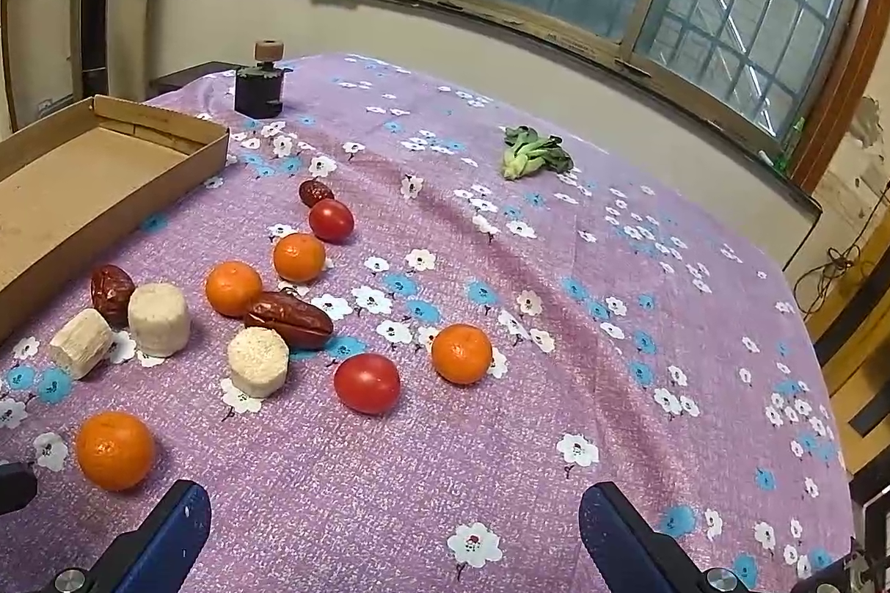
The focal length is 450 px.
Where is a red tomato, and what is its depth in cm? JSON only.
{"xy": [366, 381], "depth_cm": 21.4}
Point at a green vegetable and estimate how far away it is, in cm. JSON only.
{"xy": [529, 153], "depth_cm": 47.5}
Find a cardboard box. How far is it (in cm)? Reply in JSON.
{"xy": [109, 159], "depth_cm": 33.3}
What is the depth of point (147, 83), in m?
1.642
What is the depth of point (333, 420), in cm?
22.0
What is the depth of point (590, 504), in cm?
10.2
